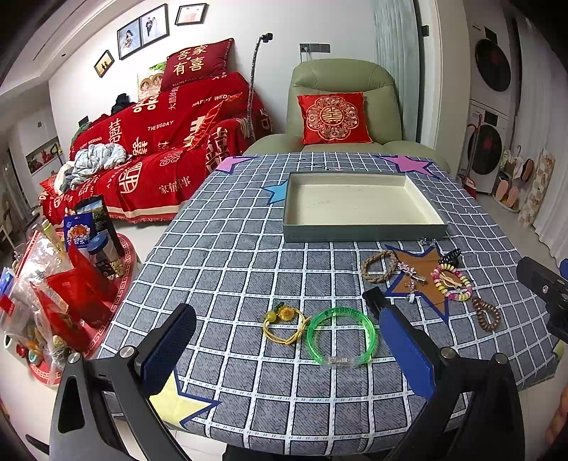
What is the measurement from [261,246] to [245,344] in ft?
0.550

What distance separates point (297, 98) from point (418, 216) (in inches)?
48.14

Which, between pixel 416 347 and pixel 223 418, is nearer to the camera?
pixel 416 347

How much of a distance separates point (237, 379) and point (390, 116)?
155.2 cm

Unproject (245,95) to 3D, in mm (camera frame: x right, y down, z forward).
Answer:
(-292, -1034, 1271)

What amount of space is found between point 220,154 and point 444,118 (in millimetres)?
1394

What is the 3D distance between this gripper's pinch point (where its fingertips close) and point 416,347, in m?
0.081

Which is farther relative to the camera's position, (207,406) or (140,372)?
(207,406)

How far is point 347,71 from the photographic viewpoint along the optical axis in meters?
1.108

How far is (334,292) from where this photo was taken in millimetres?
274

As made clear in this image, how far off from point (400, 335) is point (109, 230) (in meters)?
0.872

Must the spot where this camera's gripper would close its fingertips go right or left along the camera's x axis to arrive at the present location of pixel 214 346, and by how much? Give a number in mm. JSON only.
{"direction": "left", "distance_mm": 84}

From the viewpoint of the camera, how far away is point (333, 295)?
27.0 cm

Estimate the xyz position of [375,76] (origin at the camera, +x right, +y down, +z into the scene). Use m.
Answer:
(0.612, -1.147, 1.088)

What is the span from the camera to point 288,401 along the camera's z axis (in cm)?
17.5

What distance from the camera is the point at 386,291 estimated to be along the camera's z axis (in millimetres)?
265

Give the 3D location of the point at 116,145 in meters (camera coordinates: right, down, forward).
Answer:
(-1.645, -0.945, 1.485)

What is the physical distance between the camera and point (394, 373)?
7.17 inches

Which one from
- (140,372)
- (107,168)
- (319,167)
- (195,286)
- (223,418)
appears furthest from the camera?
(107,168)

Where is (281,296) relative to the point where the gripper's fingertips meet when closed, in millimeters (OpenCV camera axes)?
(-7, 35, 148)

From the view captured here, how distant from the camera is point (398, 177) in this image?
1.529 ft

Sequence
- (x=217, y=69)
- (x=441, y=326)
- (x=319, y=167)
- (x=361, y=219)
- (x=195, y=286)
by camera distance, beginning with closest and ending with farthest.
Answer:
(x=441, y=326), (x=195, y=286), (x=361, y=219), (x=319, y=167), (x=217, y=69)

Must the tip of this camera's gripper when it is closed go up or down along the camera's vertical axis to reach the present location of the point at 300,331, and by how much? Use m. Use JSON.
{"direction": "down", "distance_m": 0.064}

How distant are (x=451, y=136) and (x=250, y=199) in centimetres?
143.1

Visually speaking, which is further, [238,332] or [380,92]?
[380,92]

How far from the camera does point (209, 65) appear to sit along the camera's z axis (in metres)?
1.254

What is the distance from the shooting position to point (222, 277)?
0.309 metres
